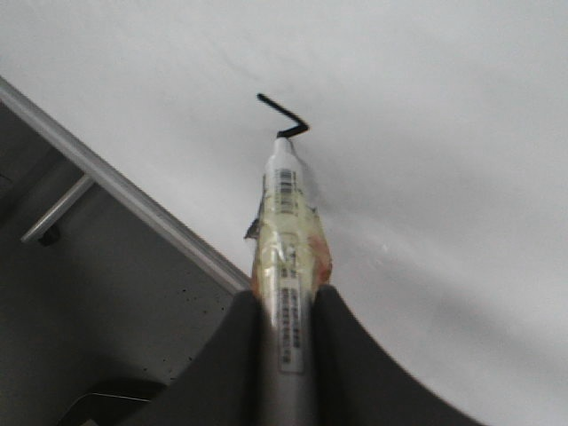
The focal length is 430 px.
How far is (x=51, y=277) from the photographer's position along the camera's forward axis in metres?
1.128

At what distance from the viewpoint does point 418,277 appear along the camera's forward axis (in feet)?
0.553

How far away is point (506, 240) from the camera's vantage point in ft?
0.461

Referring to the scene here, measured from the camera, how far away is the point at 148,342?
1.060m

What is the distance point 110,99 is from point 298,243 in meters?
0.157

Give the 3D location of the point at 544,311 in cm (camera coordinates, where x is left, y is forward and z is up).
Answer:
(-8.5, 14.5, -3.6)

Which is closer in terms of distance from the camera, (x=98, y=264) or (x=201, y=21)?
(x=201, y=21)

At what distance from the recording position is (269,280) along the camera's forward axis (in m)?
0.113

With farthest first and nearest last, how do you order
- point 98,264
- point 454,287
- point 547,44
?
1. point 98,264
2. point 454,287
3. point 547,44

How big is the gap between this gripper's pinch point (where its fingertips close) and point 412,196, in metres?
0.066

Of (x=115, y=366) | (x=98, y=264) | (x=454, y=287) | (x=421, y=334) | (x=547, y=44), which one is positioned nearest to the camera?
(x=547, y=44)

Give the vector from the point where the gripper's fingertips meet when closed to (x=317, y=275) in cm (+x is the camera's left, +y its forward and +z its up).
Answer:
(-0.8, 0.6, 1.1)

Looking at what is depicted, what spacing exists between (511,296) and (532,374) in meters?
0.034

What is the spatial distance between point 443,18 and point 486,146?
3.9 centimetres

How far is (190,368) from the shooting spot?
77 millimetres

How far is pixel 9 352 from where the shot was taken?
1072mm

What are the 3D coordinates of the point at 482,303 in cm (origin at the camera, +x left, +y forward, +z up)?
(-7.0, 15.7, -3.6)

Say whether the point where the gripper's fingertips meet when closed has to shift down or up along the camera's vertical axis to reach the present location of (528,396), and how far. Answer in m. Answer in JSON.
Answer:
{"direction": "down", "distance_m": 0.041}

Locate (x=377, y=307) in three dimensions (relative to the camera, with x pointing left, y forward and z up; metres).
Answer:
(-0.039, 0.189, -0.045)

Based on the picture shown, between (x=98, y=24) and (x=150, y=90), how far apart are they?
38 millimetres

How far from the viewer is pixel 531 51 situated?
4.41 inches

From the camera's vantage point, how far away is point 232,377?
74 millimetres

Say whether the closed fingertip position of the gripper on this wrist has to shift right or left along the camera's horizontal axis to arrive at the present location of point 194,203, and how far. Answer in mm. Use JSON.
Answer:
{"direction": "left", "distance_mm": 50}

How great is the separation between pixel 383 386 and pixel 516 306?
0.332 ft

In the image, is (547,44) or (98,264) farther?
(98,264)

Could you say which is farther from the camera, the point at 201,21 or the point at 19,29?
the point at 19,29

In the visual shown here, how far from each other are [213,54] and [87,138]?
0.125 meters
